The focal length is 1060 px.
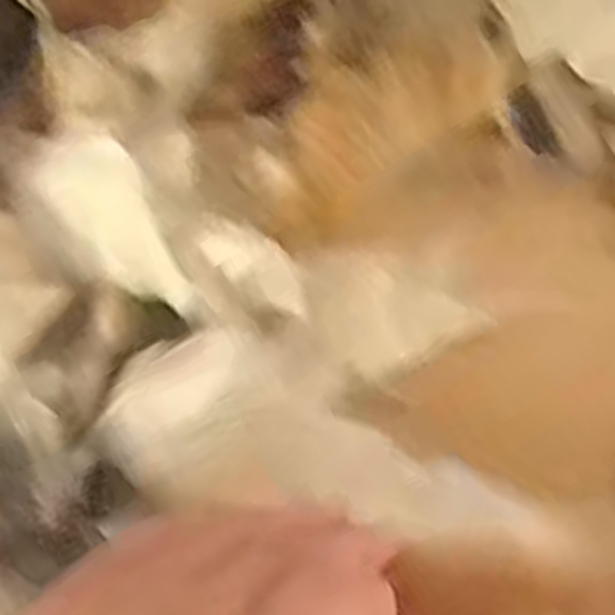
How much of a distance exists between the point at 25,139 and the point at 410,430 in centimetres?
23.3

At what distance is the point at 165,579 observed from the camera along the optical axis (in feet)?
1.03

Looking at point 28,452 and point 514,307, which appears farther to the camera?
point 514,307

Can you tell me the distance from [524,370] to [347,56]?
17.1cm

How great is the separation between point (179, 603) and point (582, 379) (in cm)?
24.7

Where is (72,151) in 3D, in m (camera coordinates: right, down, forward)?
(-0.108, -0.071, 0.480)

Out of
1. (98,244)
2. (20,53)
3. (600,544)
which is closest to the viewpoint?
(600,544)

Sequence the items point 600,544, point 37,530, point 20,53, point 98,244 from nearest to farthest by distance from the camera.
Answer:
point 600,544
point 37,530
point 98,244
point 20,53

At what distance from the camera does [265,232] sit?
489 millimetres

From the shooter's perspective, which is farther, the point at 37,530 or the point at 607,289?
the point at 607,289

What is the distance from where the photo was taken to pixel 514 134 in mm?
523

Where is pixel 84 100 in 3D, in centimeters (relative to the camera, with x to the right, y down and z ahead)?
(-11.0, -10.2, 51.8)

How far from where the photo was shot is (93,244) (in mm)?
477

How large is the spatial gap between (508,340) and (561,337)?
0.077 feet

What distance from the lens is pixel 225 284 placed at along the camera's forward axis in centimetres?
48.0

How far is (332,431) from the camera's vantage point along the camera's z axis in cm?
40.0

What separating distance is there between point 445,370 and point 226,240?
11.4cm

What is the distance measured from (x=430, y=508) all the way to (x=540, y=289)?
16.0 cm

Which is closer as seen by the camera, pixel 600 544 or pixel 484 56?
pixel 600 544

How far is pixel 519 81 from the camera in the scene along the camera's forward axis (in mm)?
526

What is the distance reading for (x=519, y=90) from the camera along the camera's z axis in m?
0.52

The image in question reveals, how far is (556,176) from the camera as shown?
51.8cm

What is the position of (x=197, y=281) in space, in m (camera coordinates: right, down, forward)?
(-0.050, -0.012, 0.483)
